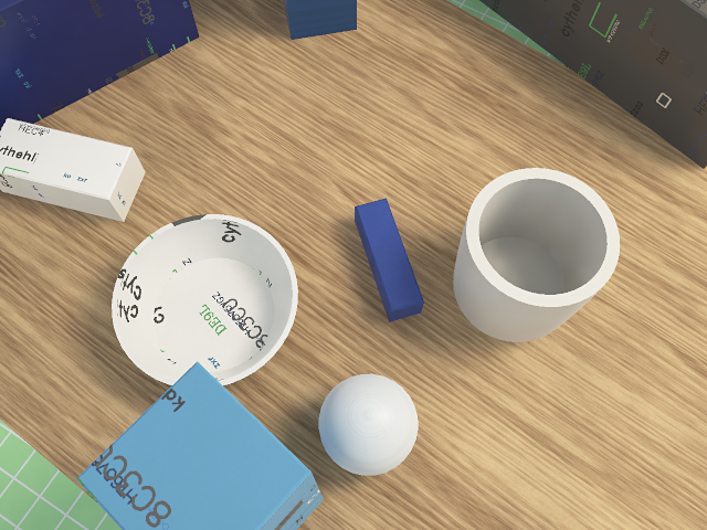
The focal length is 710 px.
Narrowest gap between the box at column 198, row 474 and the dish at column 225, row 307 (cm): 1.1 cm
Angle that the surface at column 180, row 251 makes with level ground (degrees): 61 degrees
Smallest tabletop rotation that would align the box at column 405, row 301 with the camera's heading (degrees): 18 degrees
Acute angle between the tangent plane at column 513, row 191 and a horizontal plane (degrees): 89 degrees
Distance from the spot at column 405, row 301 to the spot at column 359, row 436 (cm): 6.8 cm
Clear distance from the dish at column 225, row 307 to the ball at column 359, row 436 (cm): 2.7 cm
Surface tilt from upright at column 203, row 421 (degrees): 90 degrees
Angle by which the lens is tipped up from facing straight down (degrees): 22 degrees
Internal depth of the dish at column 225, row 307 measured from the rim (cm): 2.1 cm
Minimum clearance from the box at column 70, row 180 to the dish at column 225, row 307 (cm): 2.8 cm
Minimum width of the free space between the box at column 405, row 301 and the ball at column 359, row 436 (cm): 3.0 cm
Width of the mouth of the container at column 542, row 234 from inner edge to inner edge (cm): 5.0 cm
